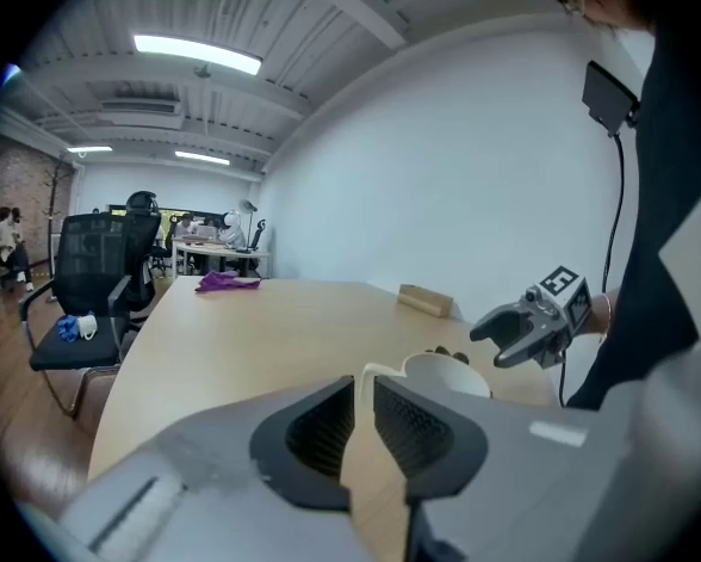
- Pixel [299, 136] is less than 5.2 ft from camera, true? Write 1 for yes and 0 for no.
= 0
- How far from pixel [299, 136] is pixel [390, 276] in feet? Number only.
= 8.7
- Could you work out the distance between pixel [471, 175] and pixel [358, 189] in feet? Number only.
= 2.6
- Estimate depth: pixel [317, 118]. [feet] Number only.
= 6.0
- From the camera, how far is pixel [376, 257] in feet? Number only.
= 3.5
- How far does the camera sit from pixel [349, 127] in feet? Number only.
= 4.3
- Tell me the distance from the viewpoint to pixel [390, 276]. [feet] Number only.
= 3.2
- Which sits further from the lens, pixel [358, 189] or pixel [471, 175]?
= pixel [358, 189]
